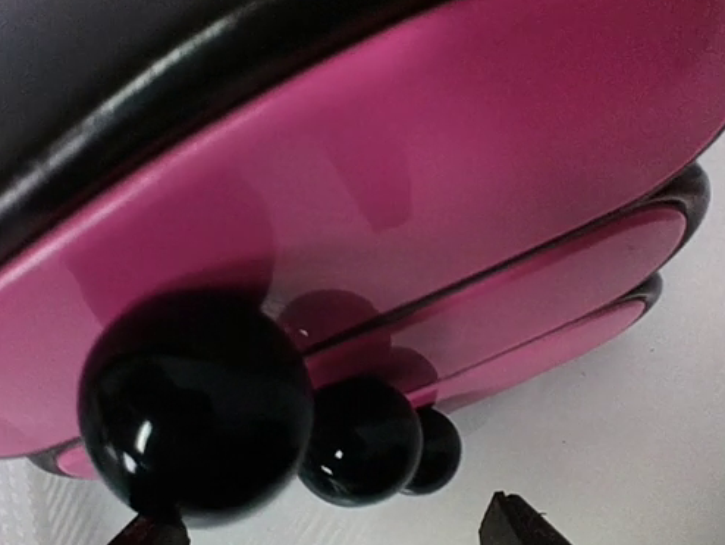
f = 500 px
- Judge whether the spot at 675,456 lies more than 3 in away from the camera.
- Yes.
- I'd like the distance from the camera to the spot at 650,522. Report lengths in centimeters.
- 15.3 cm.
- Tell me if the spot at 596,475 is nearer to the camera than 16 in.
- Yes.
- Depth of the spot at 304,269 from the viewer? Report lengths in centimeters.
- 6.8 cm.
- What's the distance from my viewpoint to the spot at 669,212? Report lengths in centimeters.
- 8.9 cm.
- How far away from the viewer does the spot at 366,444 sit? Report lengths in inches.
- 4.0 in.
